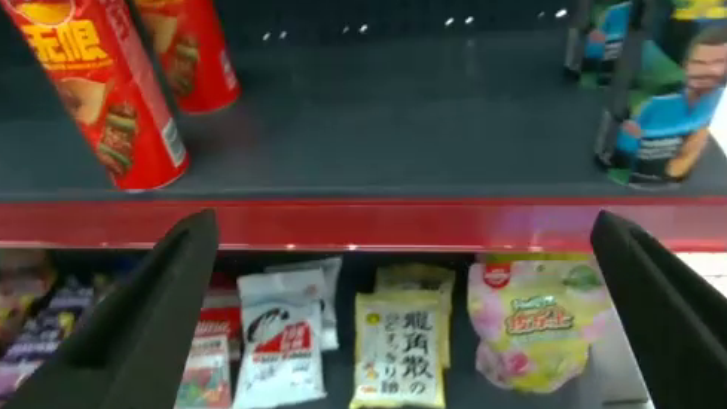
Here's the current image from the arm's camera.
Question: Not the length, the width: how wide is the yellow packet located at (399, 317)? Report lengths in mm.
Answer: Something like 119 mm.

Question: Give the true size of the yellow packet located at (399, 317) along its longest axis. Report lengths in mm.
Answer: Around 178 mm long.

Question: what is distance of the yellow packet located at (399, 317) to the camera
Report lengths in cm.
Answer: Roughly 74.1 cm.

